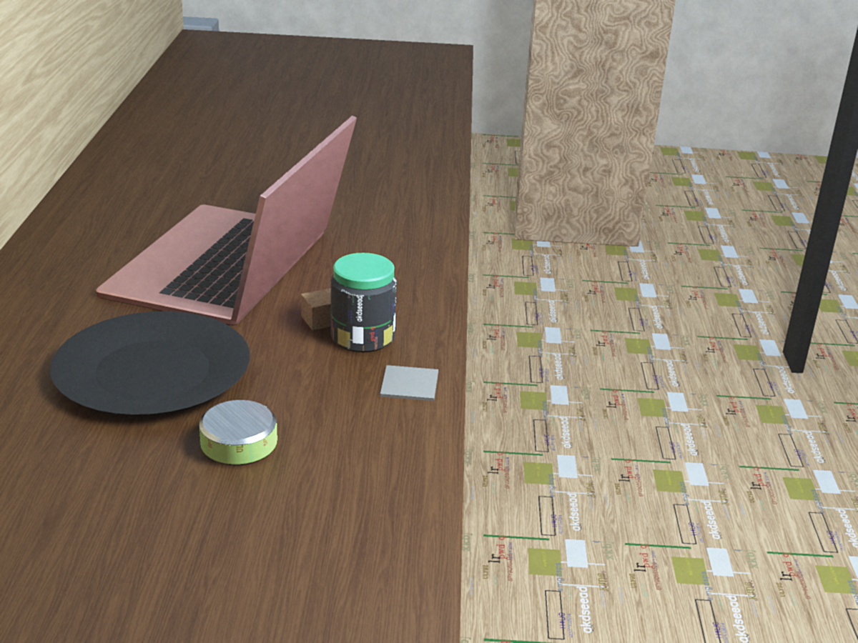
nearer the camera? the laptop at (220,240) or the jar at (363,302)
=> The jar.
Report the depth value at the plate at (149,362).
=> 1.4 m.
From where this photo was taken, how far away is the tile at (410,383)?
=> 1.4 m.
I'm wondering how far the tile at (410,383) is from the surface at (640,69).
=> 2.3 m.
